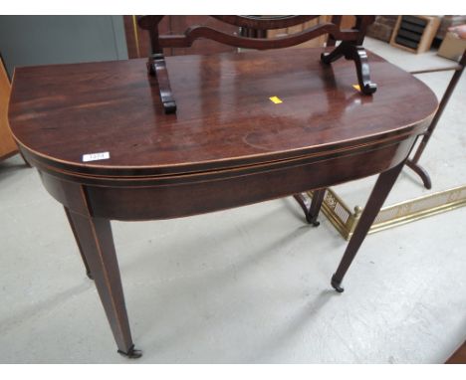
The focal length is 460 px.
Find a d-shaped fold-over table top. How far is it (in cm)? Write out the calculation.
Pixel: (209, 141)
Edge pixels: (33, 162), (430, 117)
Apparent size = sqrt((430 - 33)^2 + (162 - 117)^2) = 400 px
Real size: about 102.2 cm
Depth = focal length * real size / apparent size = 460 * 102.2 / 400 = 117.5 cm
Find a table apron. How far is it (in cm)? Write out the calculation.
Pixel: (221, 187)
Edge pixels: (57, 199), (406, 154)
Apparent size = sqrt((406 - 57)^2 + (199 - 154)^2) = 352 px
Real size: about 85.5 cm
Depth = focal length * real size / apparent size = 460 * 85.5 / 352 = 111.7 cm
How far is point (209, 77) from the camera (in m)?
1.364
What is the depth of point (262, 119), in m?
1.187
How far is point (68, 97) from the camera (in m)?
1.203
